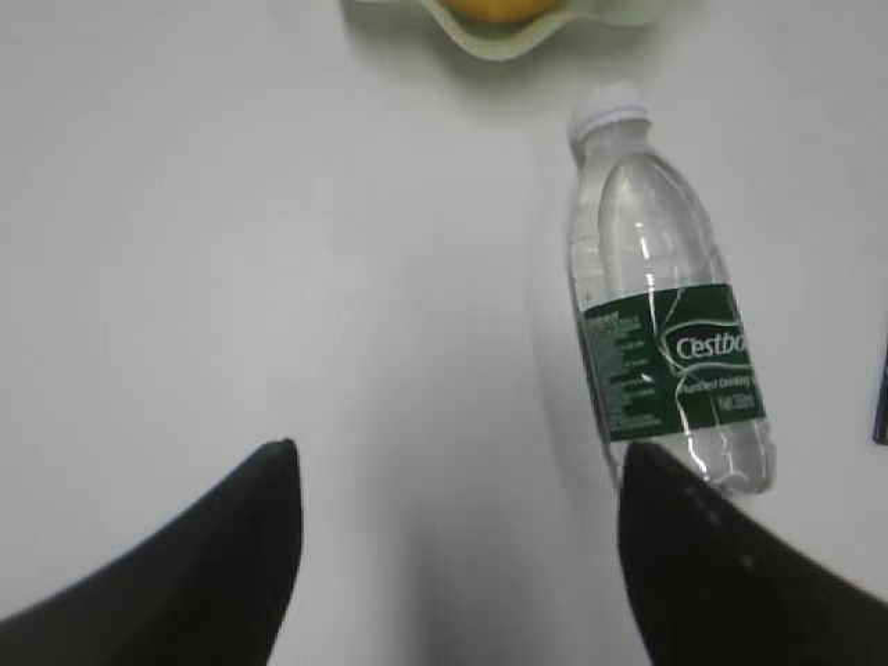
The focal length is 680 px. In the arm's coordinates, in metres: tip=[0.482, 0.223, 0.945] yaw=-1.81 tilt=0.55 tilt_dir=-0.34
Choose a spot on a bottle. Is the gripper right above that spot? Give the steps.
Bottle: pixel (666, 292)
Spot straight below the gripper: (426, 463)
Error right in the image: about 0.088 m
Error up in the image: about 0.067 m
Image right, in the arm's axes = (cos(yaw), sin(yaw)) = (cos(-1.81), sin(-1.81)) = (-0.237, -0.972)
Image up, in the arm's axes = (-sin(yaw), cos(yaw)) = (0.972, -0.237)
Move = error right * image right + error up * image up = 0.088 * (-0.237, -0.972) + 0.067 * (0.972, -0.237) = (0.044, -0.101) m
New position = tip + move = (0.482, 0.223) + (0.044, -0.101) = (0.526, 0.122) m
Distance to move = sqrt(0.044^2 + (-0.101)^2) = 0.110 m
Lined up (within 0.02 m)? 0.110 >= 0.02, so no
